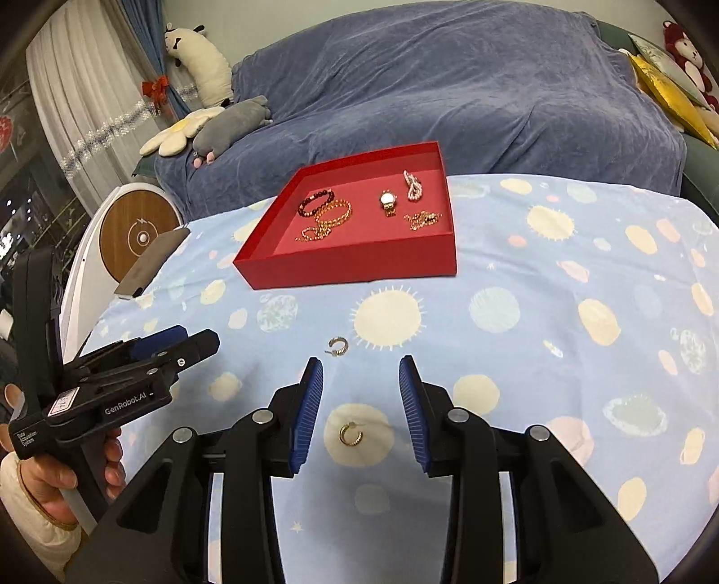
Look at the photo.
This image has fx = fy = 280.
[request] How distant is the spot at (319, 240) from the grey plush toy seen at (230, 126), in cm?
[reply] 109.3
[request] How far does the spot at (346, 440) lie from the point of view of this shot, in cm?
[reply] 18.1
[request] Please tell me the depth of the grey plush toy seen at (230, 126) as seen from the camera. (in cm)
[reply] 100.5
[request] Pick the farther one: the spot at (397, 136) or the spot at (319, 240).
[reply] spot at (397, 136)
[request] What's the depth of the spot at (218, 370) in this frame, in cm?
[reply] 25.6
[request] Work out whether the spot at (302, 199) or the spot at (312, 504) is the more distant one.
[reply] spot at (302, 199)
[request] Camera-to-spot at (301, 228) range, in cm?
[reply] 39.2
